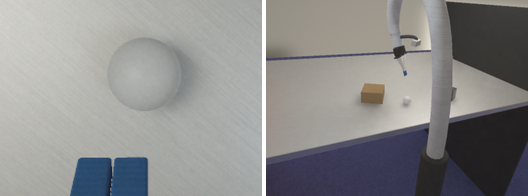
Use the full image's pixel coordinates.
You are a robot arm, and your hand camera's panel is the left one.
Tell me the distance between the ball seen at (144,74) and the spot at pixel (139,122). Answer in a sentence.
The straight-line distance between the ball seen at (144,74) and the spot at pixel (139,122) is 0.05 m.
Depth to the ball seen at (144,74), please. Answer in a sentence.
Along the camera's viewing axis, the ball seen at (144,74) is 0.24 m out.
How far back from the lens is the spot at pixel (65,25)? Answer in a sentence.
Seen from the camera, the spot at pixel (65,25) lies at a depth of 0.28 m.
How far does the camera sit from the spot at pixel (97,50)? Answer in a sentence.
The distance from the camera to the spot at pixel (97,50) is 0.28 m.
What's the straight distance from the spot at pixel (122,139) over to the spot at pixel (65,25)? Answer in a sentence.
As the crow flies, the spot at pixel (122,139) to the spot at pixel (65,25) is 0.07 m.
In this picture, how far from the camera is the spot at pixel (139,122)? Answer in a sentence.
The camera is separated from the spot at pixel (139,122) by 0.29 m.
